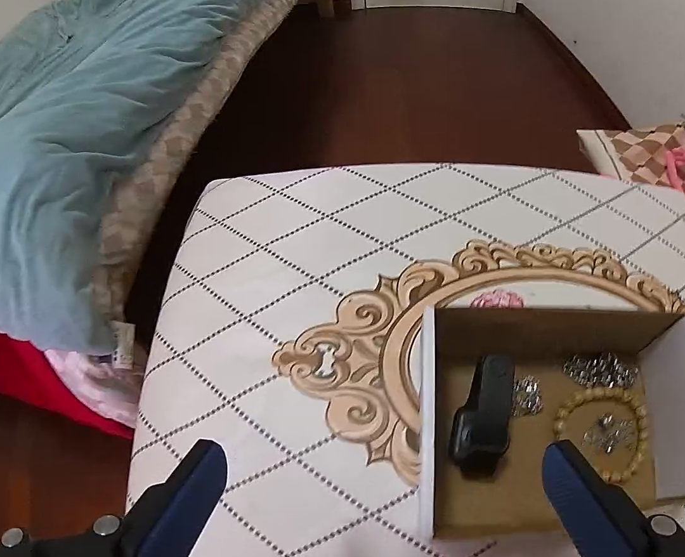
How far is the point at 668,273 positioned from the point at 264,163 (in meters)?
1.047

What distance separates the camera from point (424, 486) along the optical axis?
0.503ft

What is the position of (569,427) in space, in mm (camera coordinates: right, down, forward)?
(151, 97, 215)

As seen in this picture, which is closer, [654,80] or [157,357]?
[157,357]

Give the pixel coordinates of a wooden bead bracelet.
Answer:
[602, 429]

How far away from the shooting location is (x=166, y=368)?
0.284m

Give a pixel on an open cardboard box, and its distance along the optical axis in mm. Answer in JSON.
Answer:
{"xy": [681, 406], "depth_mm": 168}

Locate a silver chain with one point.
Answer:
[599,372]

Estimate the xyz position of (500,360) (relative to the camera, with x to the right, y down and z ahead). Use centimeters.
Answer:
(8.5, 4.3, 19.5)

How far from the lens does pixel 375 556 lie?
19.2 centimetres

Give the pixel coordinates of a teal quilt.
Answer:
(50, 108)

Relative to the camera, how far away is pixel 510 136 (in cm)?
106.5

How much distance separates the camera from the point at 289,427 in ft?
0.809

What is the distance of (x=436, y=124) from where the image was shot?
44.32 inches

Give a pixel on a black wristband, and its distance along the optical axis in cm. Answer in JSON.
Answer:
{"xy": [481, 419], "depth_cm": 18.5}

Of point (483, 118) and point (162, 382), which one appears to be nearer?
point (162, 382)

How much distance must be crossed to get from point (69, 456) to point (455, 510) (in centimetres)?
92.2

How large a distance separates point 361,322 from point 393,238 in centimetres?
8.2

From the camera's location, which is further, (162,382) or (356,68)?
(356,68)

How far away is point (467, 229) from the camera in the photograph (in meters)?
0.317

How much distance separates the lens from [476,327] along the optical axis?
214 millimetres

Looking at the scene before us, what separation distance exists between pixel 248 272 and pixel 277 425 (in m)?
0.133
